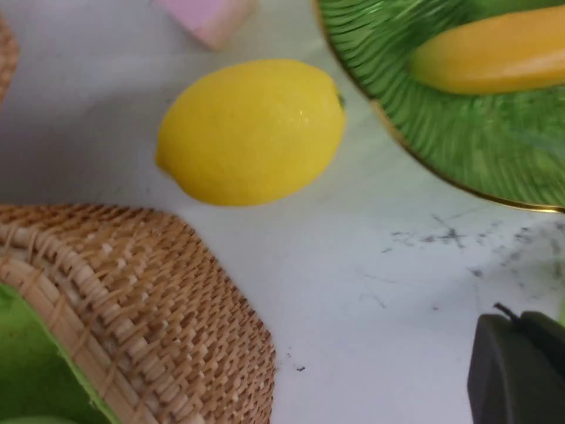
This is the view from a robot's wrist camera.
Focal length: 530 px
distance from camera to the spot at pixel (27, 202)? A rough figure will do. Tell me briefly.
Maybe 12 in.

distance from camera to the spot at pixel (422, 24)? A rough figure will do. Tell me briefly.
Maybe 11 in.

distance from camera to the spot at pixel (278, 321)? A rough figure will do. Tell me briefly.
Maybe 11 in.

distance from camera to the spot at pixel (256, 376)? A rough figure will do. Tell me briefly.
Maybe 10 in.

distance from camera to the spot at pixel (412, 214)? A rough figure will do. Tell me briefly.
Maybe 11 in.

